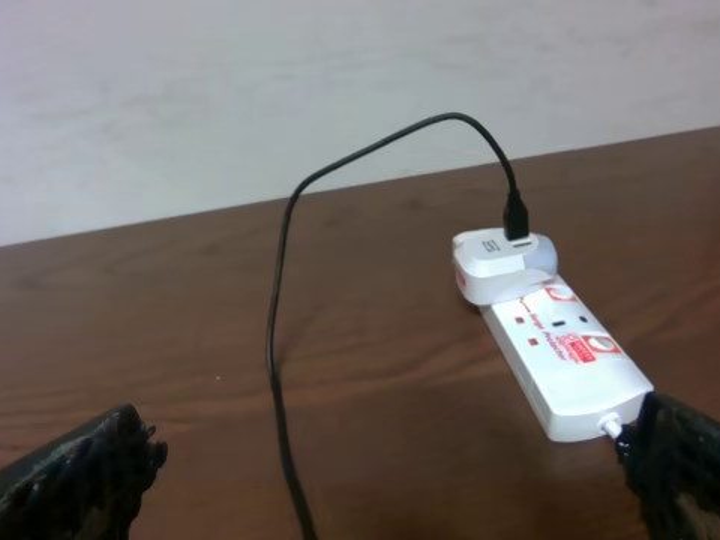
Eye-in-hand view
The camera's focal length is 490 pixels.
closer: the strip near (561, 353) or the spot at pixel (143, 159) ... strip near (561, 353)
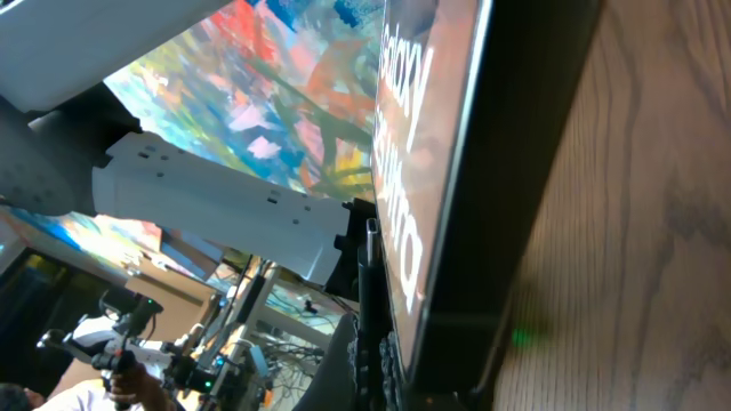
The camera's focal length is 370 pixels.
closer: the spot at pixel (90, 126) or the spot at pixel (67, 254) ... spot at pixel (90, 126)
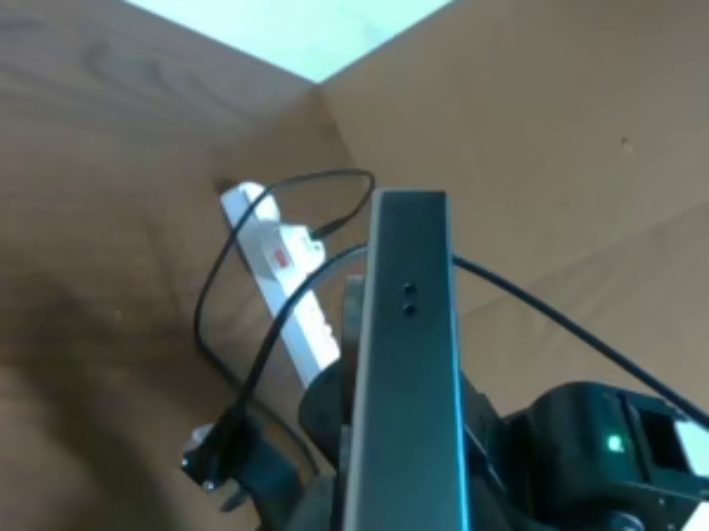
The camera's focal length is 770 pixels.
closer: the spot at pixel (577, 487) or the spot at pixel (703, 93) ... spot at pixel (577, 487)
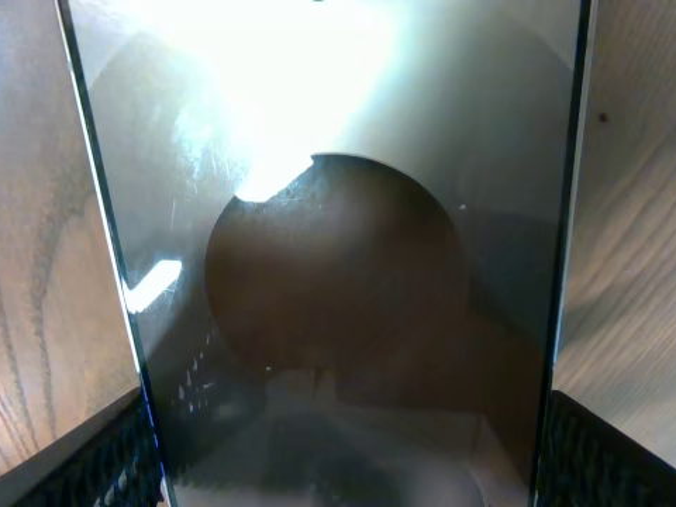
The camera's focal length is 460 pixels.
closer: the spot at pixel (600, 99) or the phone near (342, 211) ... phone near (342, 211)
